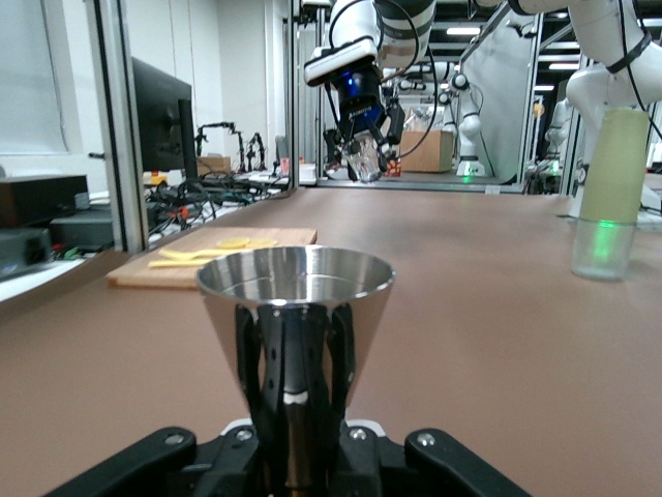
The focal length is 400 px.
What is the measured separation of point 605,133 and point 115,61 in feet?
2.287

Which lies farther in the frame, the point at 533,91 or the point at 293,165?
the point at 533,91

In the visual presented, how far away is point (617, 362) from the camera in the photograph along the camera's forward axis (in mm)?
345

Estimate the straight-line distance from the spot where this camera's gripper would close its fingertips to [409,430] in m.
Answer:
0.123

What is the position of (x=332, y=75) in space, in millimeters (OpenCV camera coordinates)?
(-3, -281, 632)

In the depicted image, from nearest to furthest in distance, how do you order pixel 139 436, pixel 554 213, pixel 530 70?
1. pixel 139 436
2. pixel 554 213
3. pixel 530 70

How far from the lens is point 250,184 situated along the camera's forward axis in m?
1.624

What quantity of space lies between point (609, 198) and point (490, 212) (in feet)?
2.190

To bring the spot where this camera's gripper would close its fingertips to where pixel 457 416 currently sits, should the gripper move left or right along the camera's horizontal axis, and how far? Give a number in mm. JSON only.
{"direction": "right", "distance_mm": 95}

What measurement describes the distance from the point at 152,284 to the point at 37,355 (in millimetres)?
175

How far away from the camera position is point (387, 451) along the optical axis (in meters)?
0.113

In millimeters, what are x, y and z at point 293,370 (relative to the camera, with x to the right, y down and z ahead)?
(-9, 25, 84)

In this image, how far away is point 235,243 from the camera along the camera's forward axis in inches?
26.00

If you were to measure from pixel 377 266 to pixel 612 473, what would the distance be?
22.5 centimetres

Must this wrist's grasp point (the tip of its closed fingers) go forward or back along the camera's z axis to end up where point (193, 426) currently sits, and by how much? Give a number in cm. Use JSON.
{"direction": "forward", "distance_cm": 9.6}

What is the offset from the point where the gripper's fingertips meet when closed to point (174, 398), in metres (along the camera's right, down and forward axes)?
(-0.106, 0.044, 0.126)

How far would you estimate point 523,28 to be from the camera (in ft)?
6.972

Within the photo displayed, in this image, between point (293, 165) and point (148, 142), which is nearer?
point (148, 142)

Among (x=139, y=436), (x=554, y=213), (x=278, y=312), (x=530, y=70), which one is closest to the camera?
(x=278, y=312)

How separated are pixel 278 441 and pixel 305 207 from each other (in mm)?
1191

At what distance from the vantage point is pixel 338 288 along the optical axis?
114mm

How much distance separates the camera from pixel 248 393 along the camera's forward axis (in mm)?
92

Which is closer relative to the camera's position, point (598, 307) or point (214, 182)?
point (598, 307)

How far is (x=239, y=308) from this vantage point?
81 millimetres

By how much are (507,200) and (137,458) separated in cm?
159.2

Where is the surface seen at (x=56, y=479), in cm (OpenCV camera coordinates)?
(-15.2, 12.4, 21.7)

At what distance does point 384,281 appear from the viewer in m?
0.101
